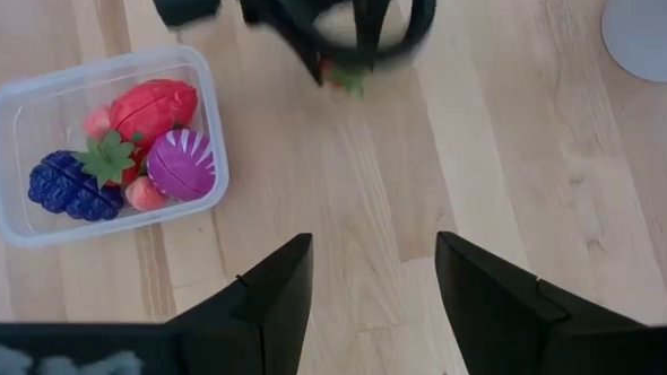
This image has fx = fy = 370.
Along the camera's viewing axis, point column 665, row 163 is 0.275 metres out.
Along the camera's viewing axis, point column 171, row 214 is 0.249 metres out.
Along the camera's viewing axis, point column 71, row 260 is 0.307 metres out.
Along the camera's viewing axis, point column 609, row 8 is 0.284 metres out.
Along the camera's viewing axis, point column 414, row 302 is 0.282 metres out.
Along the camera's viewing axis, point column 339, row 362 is 0.283 metres out.
